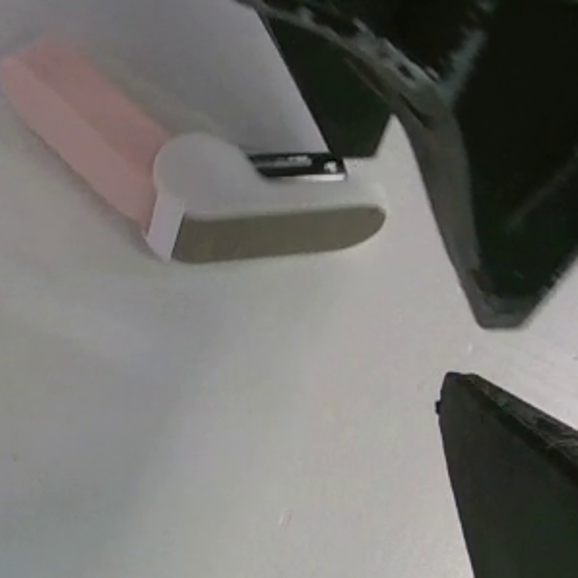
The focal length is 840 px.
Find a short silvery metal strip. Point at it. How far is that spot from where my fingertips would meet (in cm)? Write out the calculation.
Where the fingertips would meet: pixel (194, 395), depth: about 14.9 cm
Short silvery metal strip: pixel (295, 165), depth: about 23.2 cm
Ahead = object depth - fingertip depth = 23.2 - 14.9 = 8.3 cm
Right of the fingertips: about 2.7 cm
Down from the fingertips: about -5.4 cm
Total distance = sqrt(ahead^2 + right^2 + down^2) = sqrt(8.3^2 + 2.7^2 + (-5.4)^2) = 10.3 cm
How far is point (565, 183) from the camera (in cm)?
14.8
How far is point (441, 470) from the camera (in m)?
0.231
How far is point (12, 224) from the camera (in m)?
0.236
